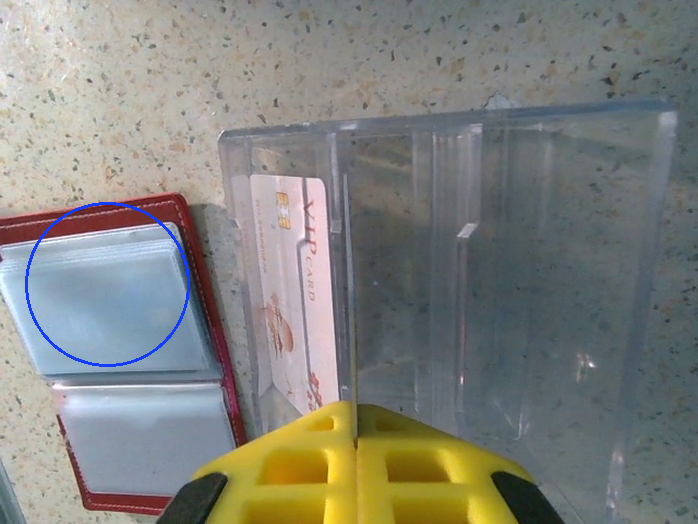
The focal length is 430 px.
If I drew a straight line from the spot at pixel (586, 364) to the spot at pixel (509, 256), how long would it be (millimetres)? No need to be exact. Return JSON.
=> {"value_mm": 50}
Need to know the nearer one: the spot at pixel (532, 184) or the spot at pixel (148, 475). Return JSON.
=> {"value": "spot at pixel (532, 184)"}
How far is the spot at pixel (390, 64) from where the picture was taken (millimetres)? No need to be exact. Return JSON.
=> {"value_mm": 141}
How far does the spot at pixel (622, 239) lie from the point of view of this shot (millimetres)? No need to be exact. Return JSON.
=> {"value_mm": 140}
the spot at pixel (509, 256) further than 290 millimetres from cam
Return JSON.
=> {"value": false}
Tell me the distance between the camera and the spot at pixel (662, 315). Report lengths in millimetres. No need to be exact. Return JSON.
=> {"value_mm": 143}
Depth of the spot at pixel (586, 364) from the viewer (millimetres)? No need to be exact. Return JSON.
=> {"value_mm": 154}
